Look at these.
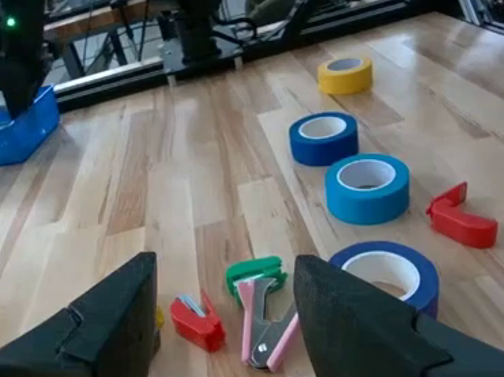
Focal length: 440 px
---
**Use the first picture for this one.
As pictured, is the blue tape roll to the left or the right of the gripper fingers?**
Right

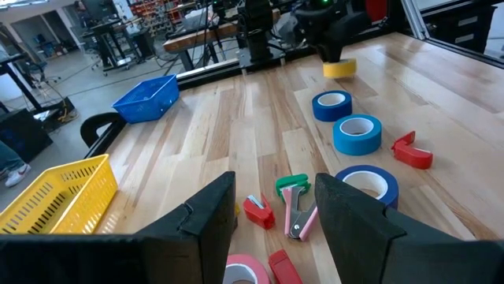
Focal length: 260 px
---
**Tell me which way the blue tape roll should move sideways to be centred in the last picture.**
Left

